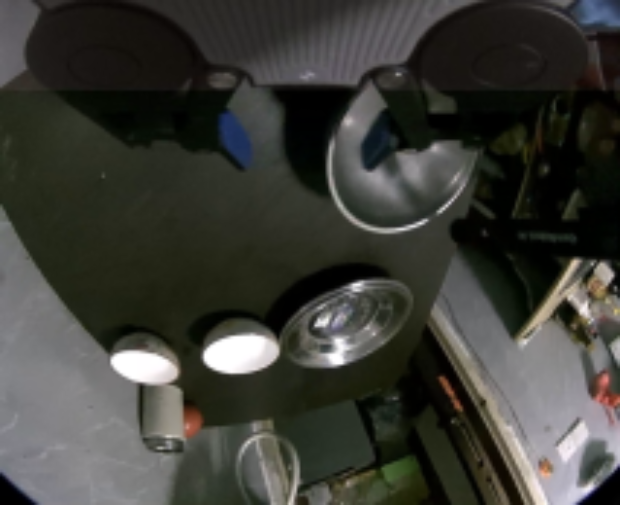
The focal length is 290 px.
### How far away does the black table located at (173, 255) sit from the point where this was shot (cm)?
24.1

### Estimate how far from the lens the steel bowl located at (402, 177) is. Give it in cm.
20.3

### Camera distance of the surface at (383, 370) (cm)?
55.4

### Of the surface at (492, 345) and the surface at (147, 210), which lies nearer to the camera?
surface at (147, 210)

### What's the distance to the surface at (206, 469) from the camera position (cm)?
50.0

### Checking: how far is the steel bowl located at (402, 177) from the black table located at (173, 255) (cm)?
20.5

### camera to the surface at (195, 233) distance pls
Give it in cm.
23.3

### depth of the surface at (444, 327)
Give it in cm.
102.1

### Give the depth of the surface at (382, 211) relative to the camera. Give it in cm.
20.1

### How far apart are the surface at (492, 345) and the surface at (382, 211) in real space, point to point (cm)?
103.9

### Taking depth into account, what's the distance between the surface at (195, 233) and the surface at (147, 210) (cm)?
4.6

